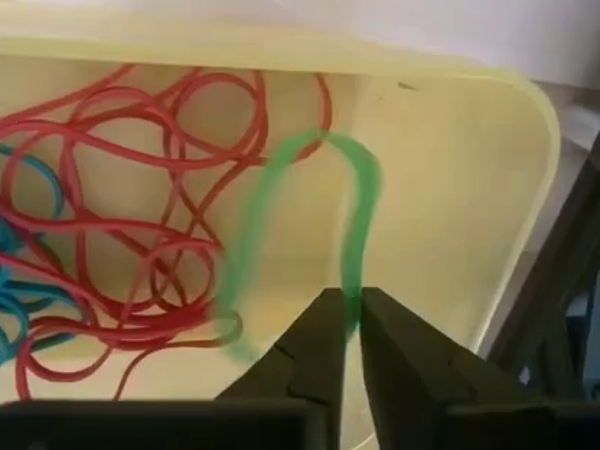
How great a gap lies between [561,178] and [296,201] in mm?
103

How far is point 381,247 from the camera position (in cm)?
16.9

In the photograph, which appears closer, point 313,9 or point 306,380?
point 306,380

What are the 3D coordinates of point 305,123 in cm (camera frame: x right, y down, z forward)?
(0.2, -3.0, 13.7)

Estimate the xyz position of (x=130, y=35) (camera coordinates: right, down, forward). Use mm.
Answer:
(-41, -46, 114)

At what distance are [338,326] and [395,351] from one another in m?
0.012

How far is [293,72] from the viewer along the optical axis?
5.06 inches

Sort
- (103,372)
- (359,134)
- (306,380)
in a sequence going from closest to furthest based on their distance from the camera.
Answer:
(306,380)
(359,134)
(103,372)

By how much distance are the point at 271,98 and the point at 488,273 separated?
118 millimetres

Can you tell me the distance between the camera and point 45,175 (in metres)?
0.121

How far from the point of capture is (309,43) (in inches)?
4.95

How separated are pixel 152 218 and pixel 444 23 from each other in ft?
0.336

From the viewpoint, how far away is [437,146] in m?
0.152

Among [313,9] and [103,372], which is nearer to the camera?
[313,9]

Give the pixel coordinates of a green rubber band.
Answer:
[365, 196]

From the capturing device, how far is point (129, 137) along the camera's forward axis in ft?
0.415

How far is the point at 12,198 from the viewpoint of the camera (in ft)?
0.409

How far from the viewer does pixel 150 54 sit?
4.50 inches
